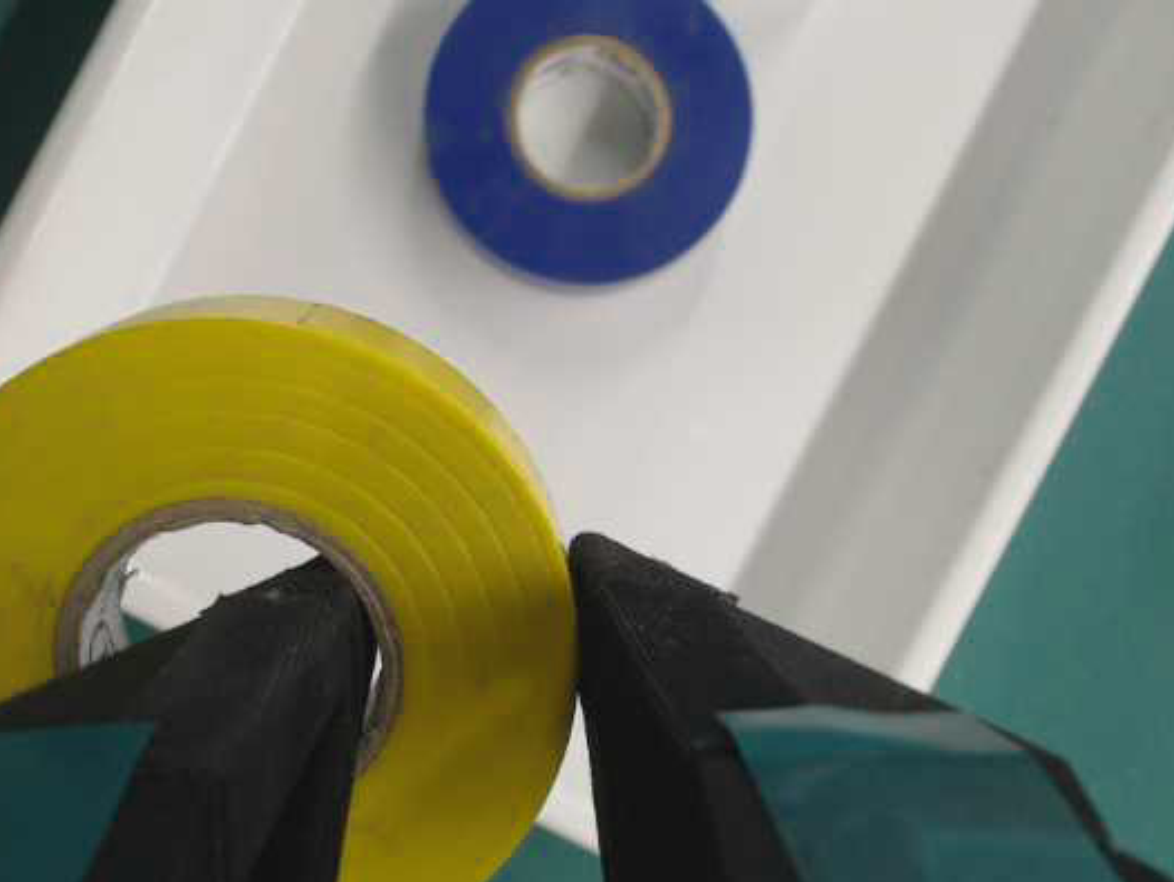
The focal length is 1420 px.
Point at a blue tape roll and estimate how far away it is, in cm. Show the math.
Pixel: (576, 240)
Endpoints: (429, 141), (748, 141)
Apparent size = 748 − 429 = 319 px
True size ≈ 7.3 cm
Distance = focal length × true size ÷ apparent size = 1420 × 7.3 ÷ 319 = 32.5 cm
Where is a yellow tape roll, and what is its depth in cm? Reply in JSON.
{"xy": [300, 414], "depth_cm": 11.9}
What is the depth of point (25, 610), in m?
0.12
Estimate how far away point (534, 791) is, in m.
0.13
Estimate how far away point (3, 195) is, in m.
0.34
